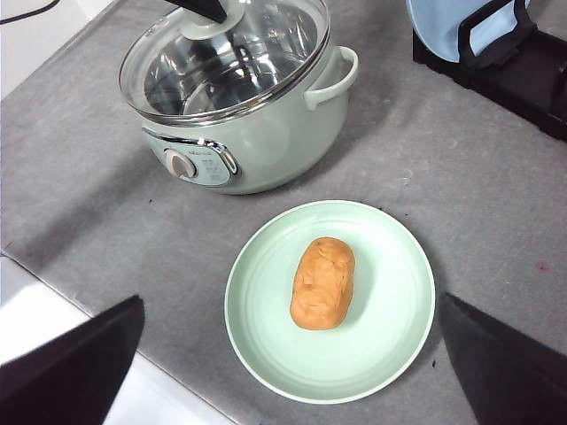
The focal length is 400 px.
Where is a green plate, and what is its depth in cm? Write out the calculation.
Position in the image: (267, 340)
Endpoints: (224, 302), (435, 302)
Span in the image = 435 - 224 = 211 px
Real span ≈ 19.6 cm
Depth = focal length * real span / span in the image = 400 * 19.6 / 211 = 37.2 cm
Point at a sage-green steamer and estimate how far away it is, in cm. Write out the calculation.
Position in the image: (267, 150)
Endpoints: (150, 146), (331, 33)
Span in the image = sqrt((331 - 150)^2 + (146 - 33)^2) = 213 px
Real span ≈ 22.5 cm
Depth = focal length * real span / span in the image = 400 * 22.5 / 213 = 42.3 cm
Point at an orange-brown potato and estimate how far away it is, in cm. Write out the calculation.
Position in the image: (323, 282)
Endpoints: (317, 330), (330, 237)
Span in the image = sqrt((330 - 317)^2 + (330 - 237)^2) = 94 px
Real span ≈ 8.6 cm
Depth = focal length * real span / span in the image = 400 * 8.6 / 94 = 36.6 cm
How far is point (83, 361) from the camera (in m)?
0.090
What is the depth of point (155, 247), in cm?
48.6
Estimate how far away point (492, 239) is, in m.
0.389
